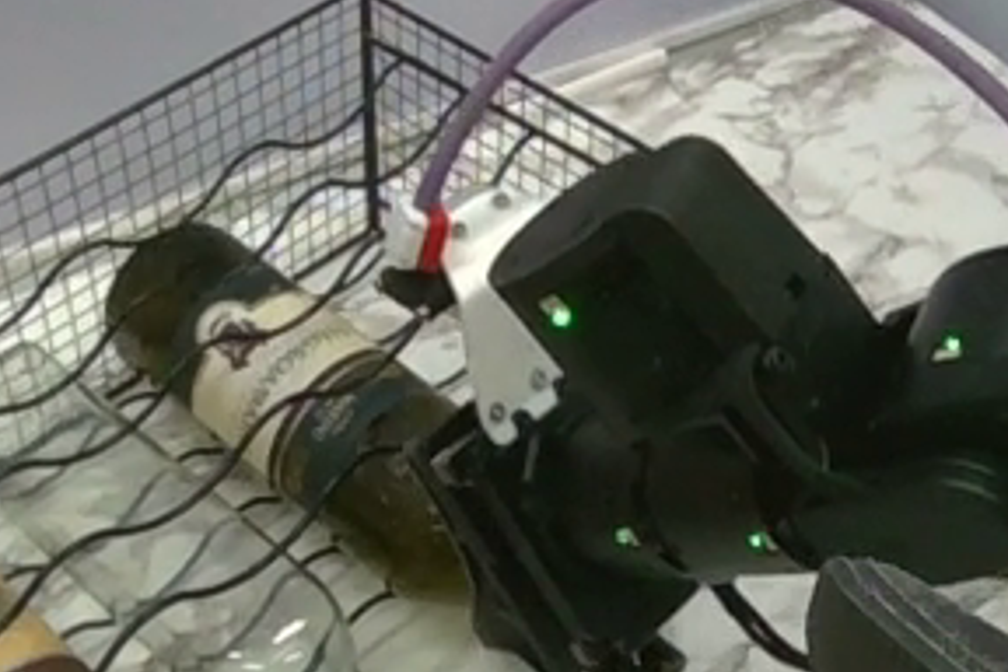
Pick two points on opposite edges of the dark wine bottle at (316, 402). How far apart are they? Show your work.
True size ~ 7.0 cm
Edges: (260, 472), (369, 339)
Size in the image = sqrt((369 - 260)**2 + (472 - 339)**2) = 172 px
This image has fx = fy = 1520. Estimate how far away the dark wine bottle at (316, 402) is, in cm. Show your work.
Depth = focal length * true size / size in the image = 1520 * 7.0 / 172 = 61.9 cm
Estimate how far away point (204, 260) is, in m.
0.664
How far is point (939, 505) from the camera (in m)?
0.369
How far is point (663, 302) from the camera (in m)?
0.389
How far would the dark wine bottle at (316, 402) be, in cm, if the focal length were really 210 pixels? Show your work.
Depth = focal length * true size / size in the image = 210 * 7.0 / 172 = 8.5 cm
